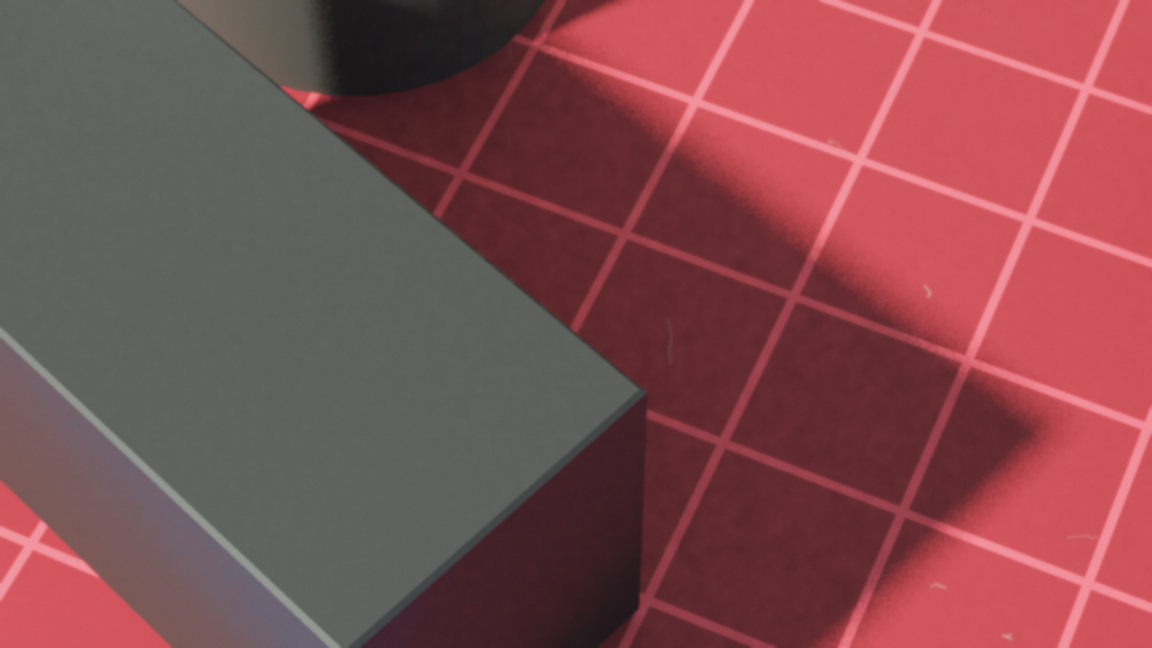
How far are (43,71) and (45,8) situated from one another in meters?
0.01

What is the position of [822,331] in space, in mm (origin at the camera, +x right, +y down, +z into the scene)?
(42, 1, 442)

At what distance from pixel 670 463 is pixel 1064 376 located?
6.8 centimetres

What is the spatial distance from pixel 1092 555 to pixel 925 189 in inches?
2.96

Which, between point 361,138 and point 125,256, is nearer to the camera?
point 125,256

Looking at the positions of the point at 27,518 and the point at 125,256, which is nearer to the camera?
the point at 125,256

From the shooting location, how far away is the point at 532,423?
353mm

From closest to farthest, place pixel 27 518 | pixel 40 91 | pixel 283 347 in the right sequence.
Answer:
pixel 283 347, pixel 40 91, pixel 27 518

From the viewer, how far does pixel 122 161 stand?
14.82 inches

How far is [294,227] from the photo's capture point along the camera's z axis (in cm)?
37.0

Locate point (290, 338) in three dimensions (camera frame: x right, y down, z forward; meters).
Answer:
(-0.040, 0.002, 0.360)

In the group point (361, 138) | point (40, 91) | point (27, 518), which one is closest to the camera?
point (40, 91)

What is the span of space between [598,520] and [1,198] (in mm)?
97

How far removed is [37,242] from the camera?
36.9 cm

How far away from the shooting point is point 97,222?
37.1 centimetres

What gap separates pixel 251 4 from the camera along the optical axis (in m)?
0.45

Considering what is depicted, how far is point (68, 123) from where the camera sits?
1.247 ft

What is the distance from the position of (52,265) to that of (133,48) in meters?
0.04

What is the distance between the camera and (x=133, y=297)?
0.36 meters

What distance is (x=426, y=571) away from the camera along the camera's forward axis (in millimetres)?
341

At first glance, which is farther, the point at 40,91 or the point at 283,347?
the point at 40,91

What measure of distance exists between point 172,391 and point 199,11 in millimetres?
129

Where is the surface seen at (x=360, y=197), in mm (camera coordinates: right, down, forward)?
(-31, -18, 373)
